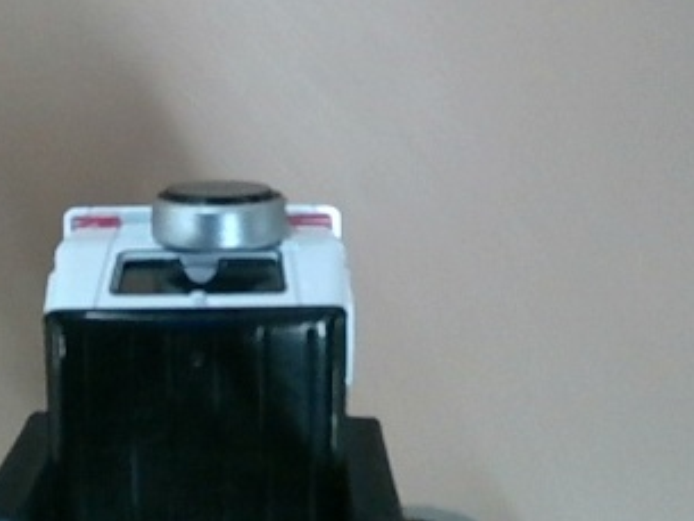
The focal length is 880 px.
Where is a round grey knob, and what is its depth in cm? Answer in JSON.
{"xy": [199, 217], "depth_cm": 13.7}
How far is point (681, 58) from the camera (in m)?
0.335
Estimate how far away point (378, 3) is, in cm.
32.2
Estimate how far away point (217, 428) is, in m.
0.126
